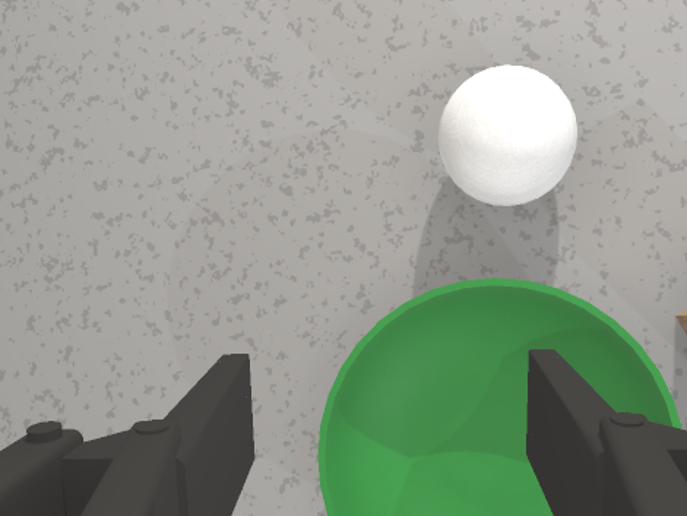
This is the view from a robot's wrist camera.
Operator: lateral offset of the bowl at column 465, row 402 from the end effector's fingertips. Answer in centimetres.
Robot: right 3.4
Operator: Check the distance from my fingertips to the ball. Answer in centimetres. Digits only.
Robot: 16.2
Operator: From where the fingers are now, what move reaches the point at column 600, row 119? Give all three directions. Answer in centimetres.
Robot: right 9.4, up 6.1, forward 19.8
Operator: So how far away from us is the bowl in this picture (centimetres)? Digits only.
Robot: 33.7
